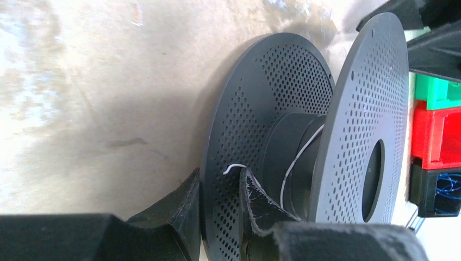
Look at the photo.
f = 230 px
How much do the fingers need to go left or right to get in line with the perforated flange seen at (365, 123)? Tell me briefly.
About 75 millimeters to the right, I think.
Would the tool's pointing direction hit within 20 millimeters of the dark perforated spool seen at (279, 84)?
no
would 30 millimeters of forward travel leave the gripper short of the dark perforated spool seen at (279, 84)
yes
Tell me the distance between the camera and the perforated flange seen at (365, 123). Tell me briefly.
Roughly 119 millimeters from the viewpoint.
